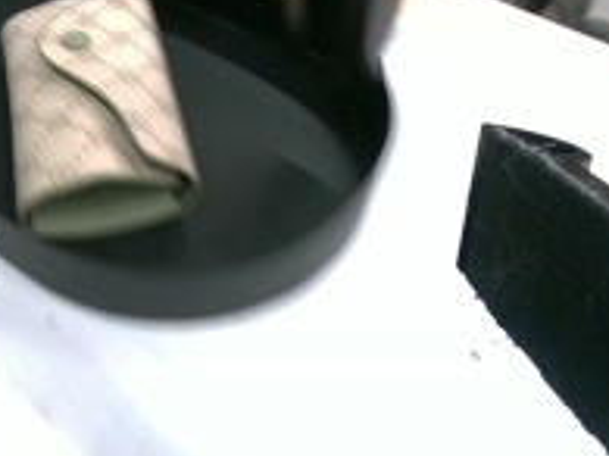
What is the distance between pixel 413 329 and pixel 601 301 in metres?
0.137

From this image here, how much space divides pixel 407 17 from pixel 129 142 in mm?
195

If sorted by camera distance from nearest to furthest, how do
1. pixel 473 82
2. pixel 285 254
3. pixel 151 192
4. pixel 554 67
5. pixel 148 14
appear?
1. pixel 285 254
2. pixel 151 192
3. pixel 148 14
4. pixel 473 82
5. pixel 554 67

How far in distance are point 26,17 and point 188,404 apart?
165 millimetres

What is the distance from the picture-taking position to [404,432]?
206mm

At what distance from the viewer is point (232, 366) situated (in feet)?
0.684

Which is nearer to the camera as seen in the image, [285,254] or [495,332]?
[285,254]

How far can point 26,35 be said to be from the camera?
244 millimetres

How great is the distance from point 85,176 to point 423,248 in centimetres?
11.8

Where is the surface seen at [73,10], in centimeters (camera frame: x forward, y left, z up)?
(24.6, 8.8, 8.3)

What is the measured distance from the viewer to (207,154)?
257 millimetres

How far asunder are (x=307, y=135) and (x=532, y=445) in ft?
0.427

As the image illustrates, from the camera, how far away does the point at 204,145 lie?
0.260m

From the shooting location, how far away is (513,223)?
0.357 ft

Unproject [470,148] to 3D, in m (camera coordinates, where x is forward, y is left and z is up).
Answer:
(0.284, -0.063, 0.032)

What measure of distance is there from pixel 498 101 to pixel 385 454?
16.5cm

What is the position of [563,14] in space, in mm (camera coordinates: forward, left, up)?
(1532, -527, 449)

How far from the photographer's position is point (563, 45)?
363mm

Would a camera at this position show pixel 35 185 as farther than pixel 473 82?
No

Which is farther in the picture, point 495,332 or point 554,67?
point 554,67

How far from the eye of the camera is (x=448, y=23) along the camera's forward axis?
361 mm

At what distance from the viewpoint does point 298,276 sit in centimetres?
21.9

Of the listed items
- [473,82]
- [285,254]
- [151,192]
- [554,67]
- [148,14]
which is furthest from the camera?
[554,67]
